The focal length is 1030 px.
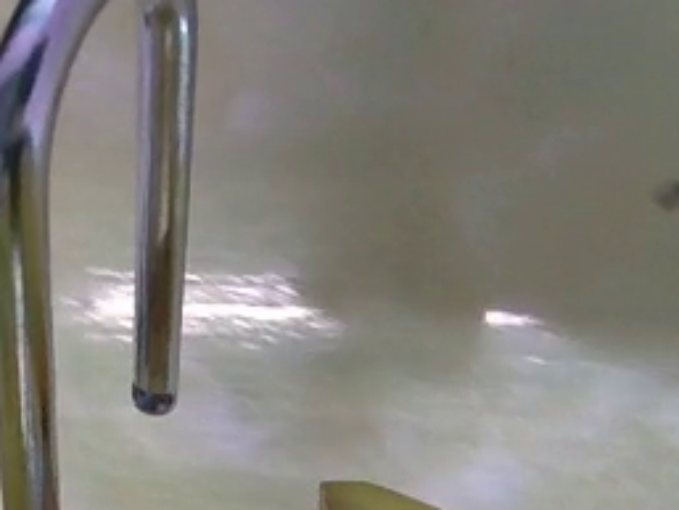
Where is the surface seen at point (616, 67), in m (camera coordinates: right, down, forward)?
(0.026, -0.018, 0.103)

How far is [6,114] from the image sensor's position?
0.066 meters

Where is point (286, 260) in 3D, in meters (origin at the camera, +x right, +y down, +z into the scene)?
(-0.007, 0.001, 0.123)

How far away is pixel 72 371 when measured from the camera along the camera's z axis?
5.56 inches

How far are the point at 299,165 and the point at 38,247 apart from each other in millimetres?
50

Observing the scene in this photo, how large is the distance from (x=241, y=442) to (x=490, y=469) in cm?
3.1

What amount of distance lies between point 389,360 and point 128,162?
39 millimetres

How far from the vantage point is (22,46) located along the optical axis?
2.59 inches

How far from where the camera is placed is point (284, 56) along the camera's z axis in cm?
11.2

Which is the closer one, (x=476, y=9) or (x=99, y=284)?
(x=476, y=9)

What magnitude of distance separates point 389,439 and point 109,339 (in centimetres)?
3.8

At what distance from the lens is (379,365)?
12.6cm

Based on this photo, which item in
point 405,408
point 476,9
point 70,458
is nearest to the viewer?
point 476,9

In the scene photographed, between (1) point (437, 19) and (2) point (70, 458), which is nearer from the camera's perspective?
(1) point (437, 19)

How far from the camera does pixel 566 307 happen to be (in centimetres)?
11.6

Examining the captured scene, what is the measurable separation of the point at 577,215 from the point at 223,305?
4.3 centimetres

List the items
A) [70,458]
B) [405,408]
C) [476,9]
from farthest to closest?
[70,458] > [405,408] > [476,9]

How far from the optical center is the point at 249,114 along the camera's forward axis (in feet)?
0.383

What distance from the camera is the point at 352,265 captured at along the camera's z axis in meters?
0.121

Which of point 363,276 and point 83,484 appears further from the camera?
point 83,484

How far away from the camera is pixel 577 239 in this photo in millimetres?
112

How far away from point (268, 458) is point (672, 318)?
5.3 centimetres

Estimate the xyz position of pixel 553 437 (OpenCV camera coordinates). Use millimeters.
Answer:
(23, 20, 123)
